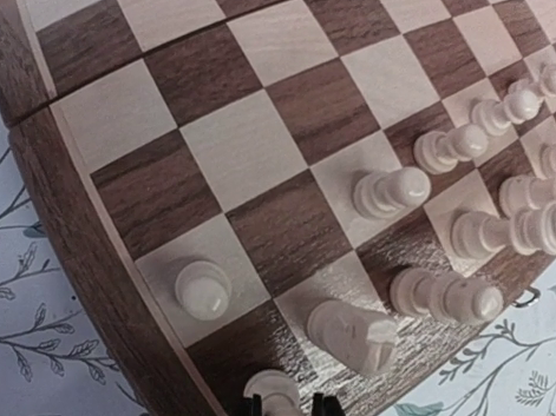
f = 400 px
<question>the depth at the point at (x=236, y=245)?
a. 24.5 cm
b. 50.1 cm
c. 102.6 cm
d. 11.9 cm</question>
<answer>d</answer>
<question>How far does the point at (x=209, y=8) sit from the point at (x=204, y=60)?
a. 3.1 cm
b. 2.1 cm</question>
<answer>b</answer>
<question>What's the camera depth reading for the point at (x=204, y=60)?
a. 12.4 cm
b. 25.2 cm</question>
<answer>a</answer>
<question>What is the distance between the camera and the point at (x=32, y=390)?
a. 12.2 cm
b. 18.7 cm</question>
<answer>a</answer>
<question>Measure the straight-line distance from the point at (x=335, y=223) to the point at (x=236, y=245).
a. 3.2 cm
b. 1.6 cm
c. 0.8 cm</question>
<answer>a</answer>
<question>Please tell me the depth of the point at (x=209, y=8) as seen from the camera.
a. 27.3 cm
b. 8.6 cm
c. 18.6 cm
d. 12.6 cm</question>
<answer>d</answer>
